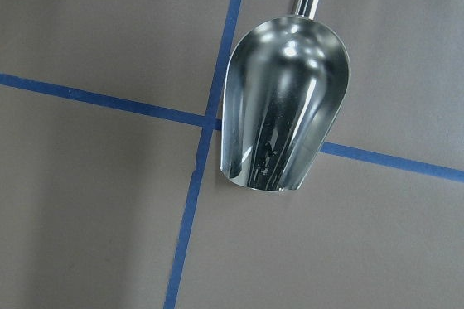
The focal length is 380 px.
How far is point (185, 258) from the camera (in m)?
0.338
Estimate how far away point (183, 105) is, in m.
0.336
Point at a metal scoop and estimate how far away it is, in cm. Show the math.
Pixel: (287, 74)
Endpoints: (236, 49), (348, 77)
Apparent span = √((348 - 236)² + (77 - 49)²) = 115 px
Actual span ≈ 9.0 cm
Distance from the camera = focal length × actual span / apparent span = 380 × 9.0 / 115 = 29.7 cm
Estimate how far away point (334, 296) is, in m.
0.341
